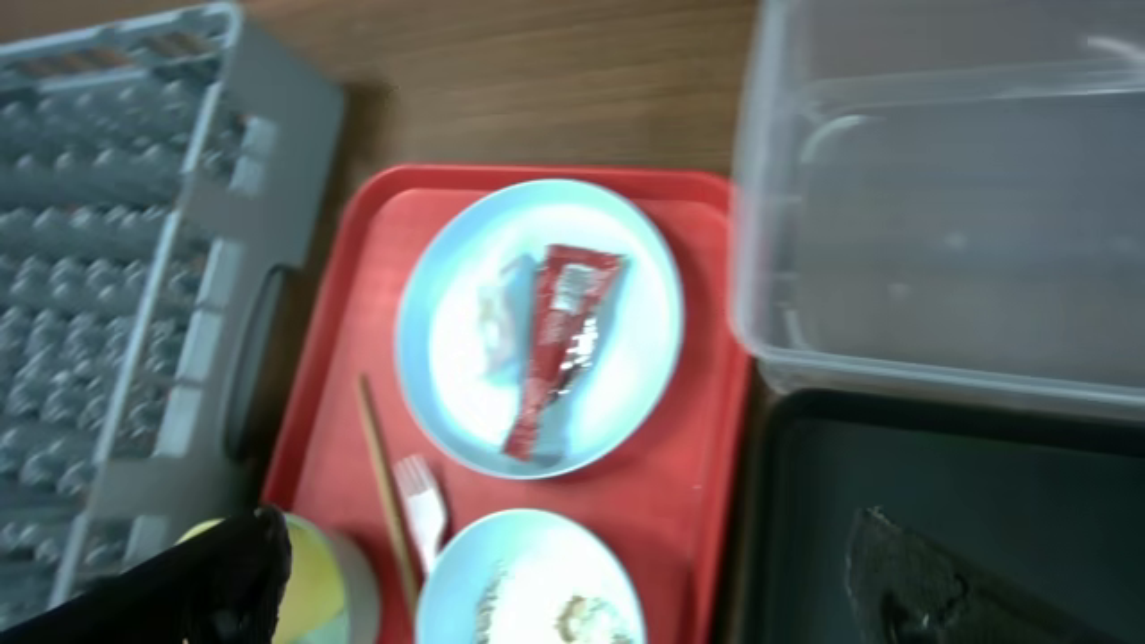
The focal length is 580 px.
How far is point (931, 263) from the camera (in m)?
0.301
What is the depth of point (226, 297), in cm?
40.0
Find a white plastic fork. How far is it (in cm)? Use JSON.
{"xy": [423, 501], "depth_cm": 36.2}
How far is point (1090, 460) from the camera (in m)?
0.260
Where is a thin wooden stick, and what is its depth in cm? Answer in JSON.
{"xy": [380, 462], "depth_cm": 38.3}
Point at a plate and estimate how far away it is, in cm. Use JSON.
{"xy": [542, 213], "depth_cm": 37.8}
